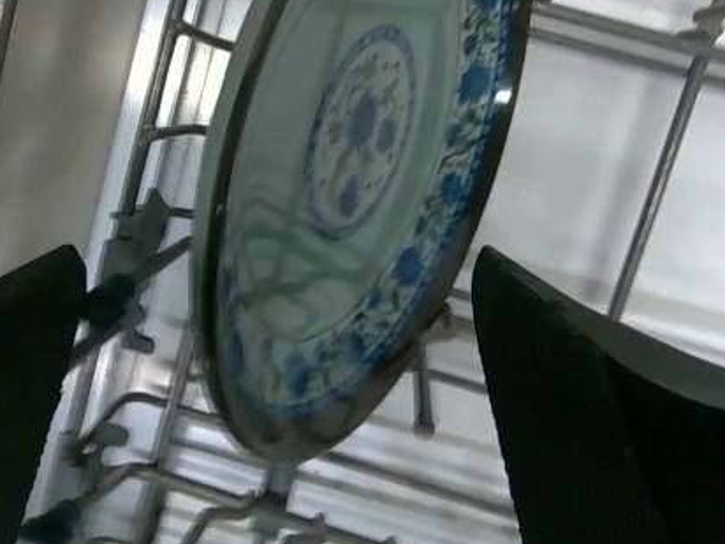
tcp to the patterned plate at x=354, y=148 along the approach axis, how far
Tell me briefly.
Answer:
Approx. 3.1 cm.
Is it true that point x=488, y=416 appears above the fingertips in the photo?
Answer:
No.
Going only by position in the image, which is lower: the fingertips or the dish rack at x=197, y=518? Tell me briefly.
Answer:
The dish rack at x=197, y=518 is lower in the image.
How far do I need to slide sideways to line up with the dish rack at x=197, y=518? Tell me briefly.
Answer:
From here, 3.1 cm to the left.
